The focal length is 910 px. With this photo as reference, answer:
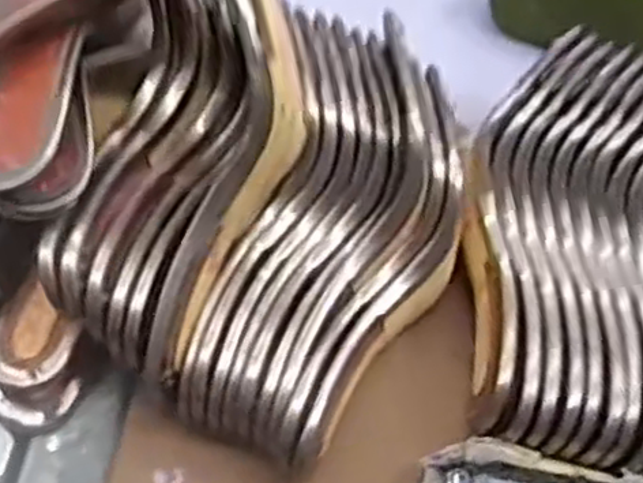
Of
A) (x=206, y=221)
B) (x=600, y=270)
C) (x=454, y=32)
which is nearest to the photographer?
(x=206, y=221)

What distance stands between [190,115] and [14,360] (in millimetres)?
147

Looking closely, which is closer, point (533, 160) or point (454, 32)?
point (533, 160)

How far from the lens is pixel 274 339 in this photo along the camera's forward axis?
1.416 ft

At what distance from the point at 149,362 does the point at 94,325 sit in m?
0.030

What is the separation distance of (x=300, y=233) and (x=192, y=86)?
9.0 centimetres

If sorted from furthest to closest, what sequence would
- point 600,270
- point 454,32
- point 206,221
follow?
point 454,32
point 600,270
point 206,221

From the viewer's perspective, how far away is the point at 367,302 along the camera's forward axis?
446 millimetres

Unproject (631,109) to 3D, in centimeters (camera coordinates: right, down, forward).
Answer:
(16.1, -6.8, 49.0)

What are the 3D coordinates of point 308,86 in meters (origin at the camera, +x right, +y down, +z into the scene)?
(-0.007, -0.078, 0.472)

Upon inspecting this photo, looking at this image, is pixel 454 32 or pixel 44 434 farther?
pixel 454 32

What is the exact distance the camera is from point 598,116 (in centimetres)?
48.6

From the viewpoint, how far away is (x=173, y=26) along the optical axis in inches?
18.09

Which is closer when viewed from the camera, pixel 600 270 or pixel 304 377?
pixel 304 377

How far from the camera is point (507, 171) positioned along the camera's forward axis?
0.480m

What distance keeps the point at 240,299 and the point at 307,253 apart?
0.040m

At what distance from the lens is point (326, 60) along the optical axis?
18.91 inches

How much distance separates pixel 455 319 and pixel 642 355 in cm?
9.8

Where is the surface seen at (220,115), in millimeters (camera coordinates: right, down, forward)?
(-51, -62, 458)

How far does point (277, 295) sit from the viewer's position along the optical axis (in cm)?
44.0

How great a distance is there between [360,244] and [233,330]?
2.95 inches

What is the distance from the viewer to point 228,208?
42.3 centimetres

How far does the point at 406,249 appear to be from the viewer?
1.485 ft
